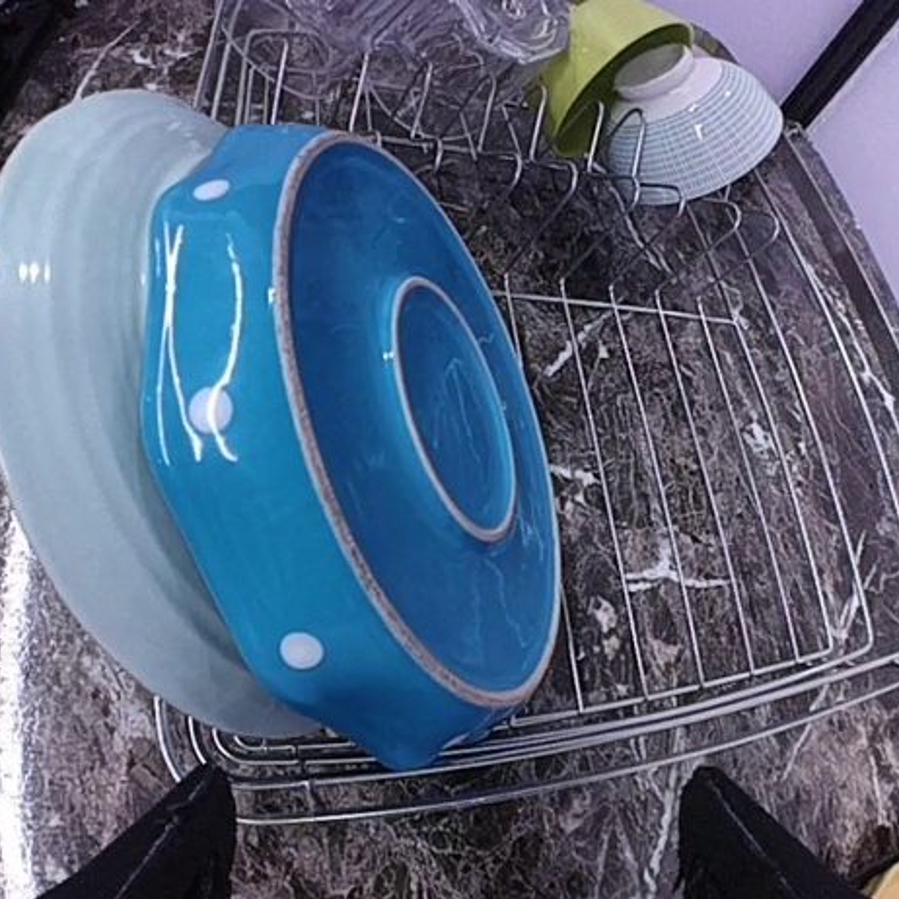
### Getting the rack at pixel (771, 553) to the blue plate at pixel (343, 429) means moving it which way on screen, right or left? Return JSON.
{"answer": "left"}

### In terms of distance from the camera, is the rack at pixel (771, 553) closer or farther than the blue plate at pixel (343, 429)? Return JSON.
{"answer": "farther"}

